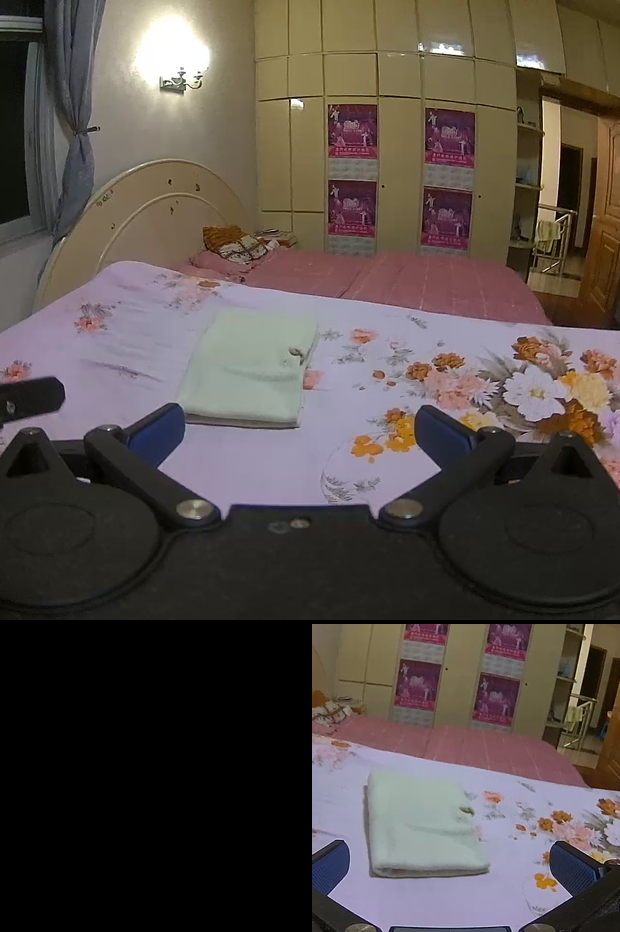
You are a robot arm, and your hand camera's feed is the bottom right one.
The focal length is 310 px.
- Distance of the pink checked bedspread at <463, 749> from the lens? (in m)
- 1.920 meters or so.
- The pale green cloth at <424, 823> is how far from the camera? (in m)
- 0.522 meters.
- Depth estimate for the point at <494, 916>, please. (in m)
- The camera is 0.411 meters from the point at <494, 916>.
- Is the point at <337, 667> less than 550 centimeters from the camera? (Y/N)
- Y
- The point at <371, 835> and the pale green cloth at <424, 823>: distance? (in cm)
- Roughly 9.5 centimeters in a straight line.
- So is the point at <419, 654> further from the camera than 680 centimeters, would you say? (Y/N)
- N
